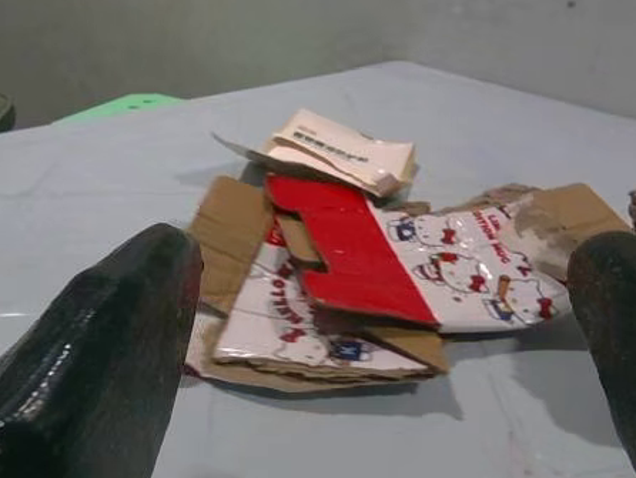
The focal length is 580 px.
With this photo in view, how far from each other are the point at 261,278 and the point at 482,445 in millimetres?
117

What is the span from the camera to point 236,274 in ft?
0.865

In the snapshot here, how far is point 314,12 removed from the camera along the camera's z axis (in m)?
0.919

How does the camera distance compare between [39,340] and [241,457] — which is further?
[241,457]

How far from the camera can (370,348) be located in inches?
9.03

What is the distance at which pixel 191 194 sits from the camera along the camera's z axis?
0.357 m

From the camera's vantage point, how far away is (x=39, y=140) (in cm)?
40.3

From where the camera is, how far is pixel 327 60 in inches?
36.77

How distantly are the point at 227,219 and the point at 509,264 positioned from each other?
14.0 centimetres

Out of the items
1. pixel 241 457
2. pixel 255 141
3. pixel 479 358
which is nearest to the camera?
pixel 241 457

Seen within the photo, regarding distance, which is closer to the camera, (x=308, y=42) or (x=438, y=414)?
(x=438, y=414)

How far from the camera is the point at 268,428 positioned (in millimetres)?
204

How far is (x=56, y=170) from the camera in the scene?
0.363m

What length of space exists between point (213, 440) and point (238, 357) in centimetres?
3.5

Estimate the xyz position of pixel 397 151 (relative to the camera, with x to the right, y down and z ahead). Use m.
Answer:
(0.060, -0.066, 0.435)

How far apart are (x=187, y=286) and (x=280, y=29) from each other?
936 mm

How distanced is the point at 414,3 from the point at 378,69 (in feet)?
0.421

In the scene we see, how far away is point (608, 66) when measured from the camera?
789 millimetres

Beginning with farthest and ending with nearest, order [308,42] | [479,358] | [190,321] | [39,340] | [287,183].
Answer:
[308,42], [287,183], [479,358], [190,321], [39,340]

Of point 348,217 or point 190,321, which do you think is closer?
point 190,321

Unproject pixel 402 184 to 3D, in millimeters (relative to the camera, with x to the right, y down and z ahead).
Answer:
(47, -30, 318)

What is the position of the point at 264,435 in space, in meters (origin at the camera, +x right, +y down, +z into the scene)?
(-0.018, 0.068, 0.201)

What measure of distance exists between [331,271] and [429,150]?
10.98 inches
